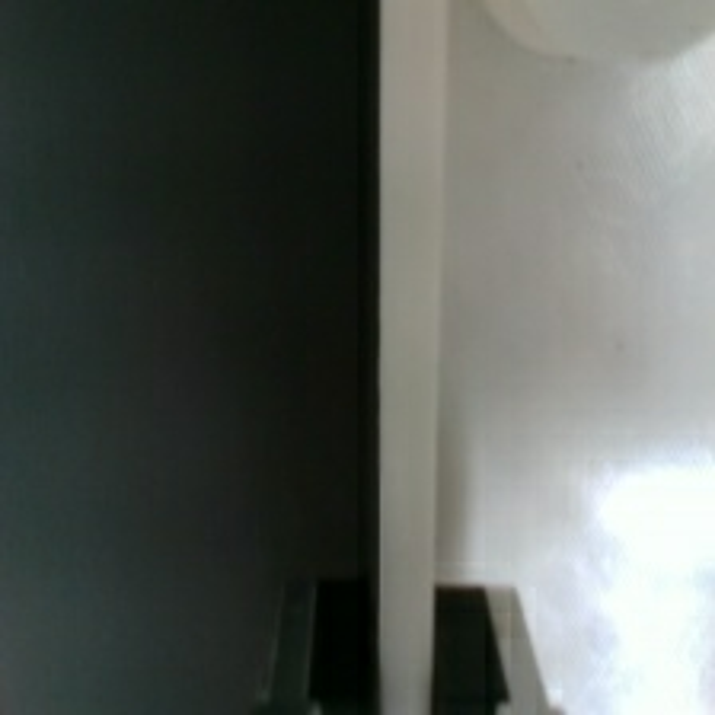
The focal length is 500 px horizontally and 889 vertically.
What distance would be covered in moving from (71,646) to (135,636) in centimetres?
2.0

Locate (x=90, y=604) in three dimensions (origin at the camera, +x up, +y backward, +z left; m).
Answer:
(-0.042, -0.151, 0.081)

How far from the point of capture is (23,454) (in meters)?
0.144

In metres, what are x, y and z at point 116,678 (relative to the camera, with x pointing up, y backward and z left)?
(-0.056, -0.154, 0.075)

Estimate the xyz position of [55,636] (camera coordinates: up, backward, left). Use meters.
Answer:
(-0.048, -0.152, 0.092)

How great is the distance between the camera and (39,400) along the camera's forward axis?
5.59 inches

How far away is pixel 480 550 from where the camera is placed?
128 millimetres

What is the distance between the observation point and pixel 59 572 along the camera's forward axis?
0.490 feet

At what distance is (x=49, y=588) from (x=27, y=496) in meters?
0.017

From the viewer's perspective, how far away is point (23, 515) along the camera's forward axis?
14.7 centimetres

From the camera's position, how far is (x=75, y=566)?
149 mm

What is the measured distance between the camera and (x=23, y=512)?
0.147m

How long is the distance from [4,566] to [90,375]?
0.045 m

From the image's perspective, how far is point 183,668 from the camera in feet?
0.503

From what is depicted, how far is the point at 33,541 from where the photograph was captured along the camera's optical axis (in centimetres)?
14.8

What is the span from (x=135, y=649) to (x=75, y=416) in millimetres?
43
